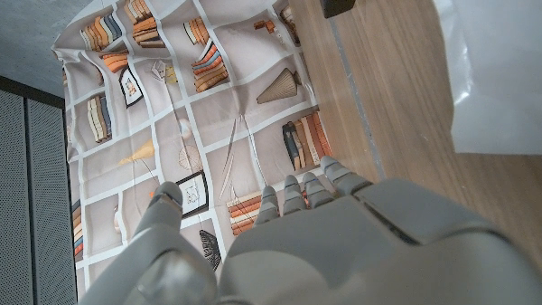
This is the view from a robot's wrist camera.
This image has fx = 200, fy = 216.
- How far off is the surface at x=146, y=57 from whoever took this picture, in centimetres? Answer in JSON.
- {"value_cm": 66.6}
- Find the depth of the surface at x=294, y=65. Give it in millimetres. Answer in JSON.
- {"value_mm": 582}
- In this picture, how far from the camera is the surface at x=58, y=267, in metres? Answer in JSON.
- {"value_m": 1.021}
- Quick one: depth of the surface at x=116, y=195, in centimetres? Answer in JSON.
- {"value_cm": 61.2}
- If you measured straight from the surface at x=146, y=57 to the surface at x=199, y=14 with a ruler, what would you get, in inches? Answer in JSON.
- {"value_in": 8.8}
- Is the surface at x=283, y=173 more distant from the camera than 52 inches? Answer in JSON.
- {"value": false}
